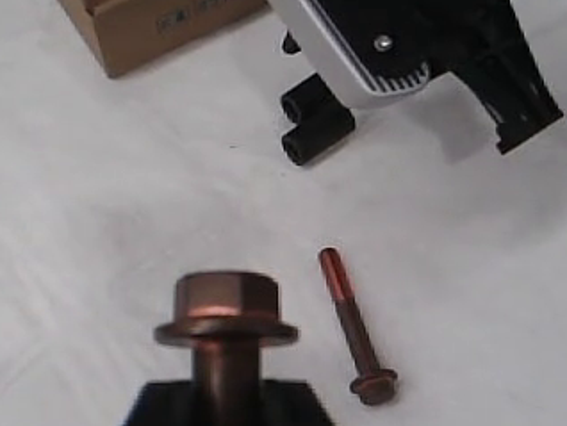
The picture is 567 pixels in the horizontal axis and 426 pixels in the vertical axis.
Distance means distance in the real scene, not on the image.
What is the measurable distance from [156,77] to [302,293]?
143mm

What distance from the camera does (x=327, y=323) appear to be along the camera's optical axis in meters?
0.396

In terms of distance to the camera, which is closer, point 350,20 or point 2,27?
point 350,20

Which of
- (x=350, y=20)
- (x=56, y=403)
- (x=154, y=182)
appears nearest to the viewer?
(x=350, y=20)

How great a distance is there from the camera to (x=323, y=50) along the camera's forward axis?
0.283 m

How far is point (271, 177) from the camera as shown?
43.1 centimetres

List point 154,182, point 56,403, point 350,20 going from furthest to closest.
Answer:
point 154,182 > point 56,403 > point 350,20

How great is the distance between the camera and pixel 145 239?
1.358 feet

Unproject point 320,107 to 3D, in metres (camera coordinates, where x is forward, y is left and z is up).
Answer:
(0.432, -0.018, 0.051)

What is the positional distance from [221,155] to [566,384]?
0.615ft

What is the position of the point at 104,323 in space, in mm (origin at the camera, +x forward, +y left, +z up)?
(394, 81, -50)

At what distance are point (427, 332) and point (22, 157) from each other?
21.4cm

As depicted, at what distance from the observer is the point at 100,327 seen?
1.289ft

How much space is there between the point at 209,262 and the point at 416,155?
11.6 cm

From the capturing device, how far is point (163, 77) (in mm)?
459

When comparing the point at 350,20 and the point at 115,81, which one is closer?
the point at 350,20

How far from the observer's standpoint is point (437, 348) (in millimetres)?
391

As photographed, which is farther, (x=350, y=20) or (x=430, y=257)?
(x=430, y=257)

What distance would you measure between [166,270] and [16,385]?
0.276 ft

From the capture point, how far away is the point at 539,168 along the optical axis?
435 millimetres

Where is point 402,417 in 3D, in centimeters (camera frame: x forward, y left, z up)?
(37.6, -5.0, -8.6)

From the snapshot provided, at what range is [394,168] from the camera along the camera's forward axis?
0.435 metres

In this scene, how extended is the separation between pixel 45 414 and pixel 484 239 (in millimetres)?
213
